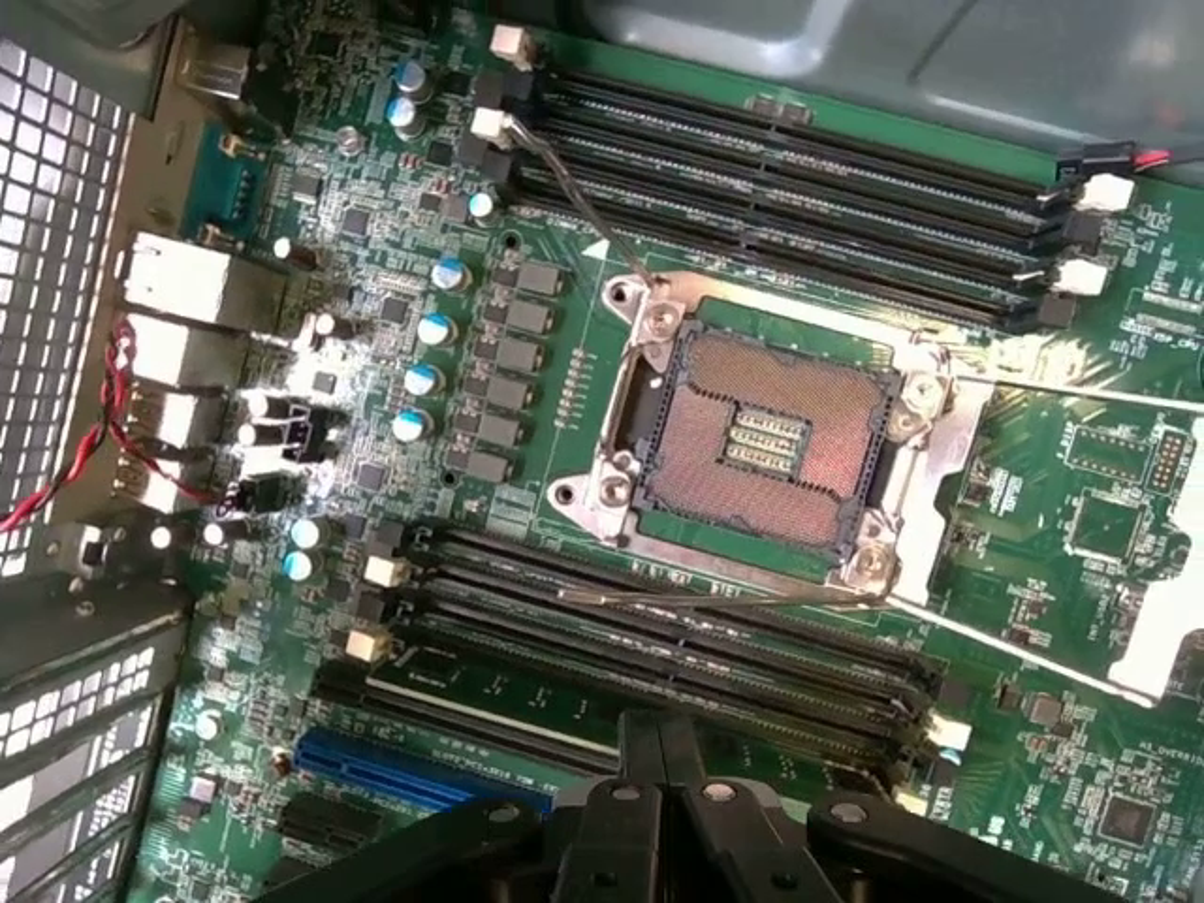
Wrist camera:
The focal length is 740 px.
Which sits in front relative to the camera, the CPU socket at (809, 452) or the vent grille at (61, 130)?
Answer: The vent grille
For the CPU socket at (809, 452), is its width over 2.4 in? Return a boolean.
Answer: True
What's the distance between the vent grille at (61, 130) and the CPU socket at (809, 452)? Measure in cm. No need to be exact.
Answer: Approx. 19 cm
